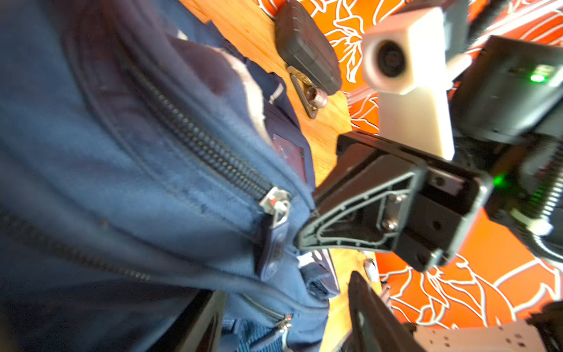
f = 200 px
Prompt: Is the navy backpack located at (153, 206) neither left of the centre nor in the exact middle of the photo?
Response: no

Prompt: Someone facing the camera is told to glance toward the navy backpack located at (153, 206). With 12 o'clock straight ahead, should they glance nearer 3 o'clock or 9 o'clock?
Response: 3 o'clock

